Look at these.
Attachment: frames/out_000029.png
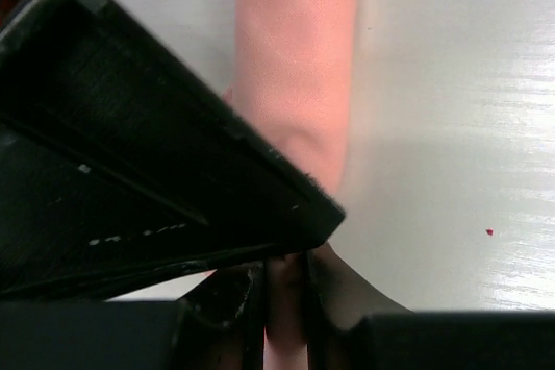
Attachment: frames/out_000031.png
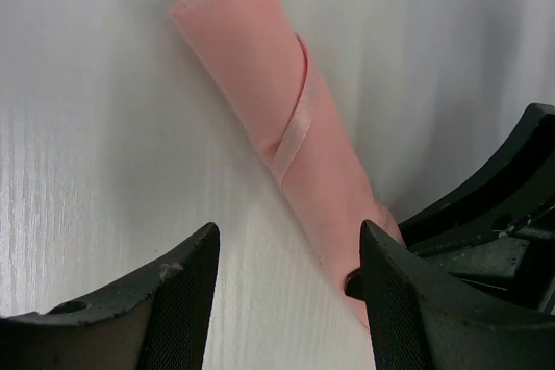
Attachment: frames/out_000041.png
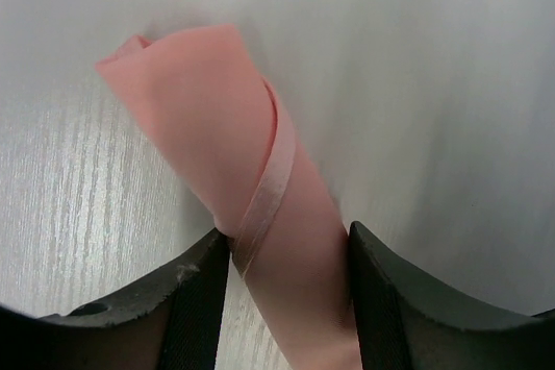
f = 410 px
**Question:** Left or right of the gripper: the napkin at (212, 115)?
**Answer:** left

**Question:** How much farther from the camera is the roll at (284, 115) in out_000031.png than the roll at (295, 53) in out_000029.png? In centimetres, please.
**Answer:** 4.4cm

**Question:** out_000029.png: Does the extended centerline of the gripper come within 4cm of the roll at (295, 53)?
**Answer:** no

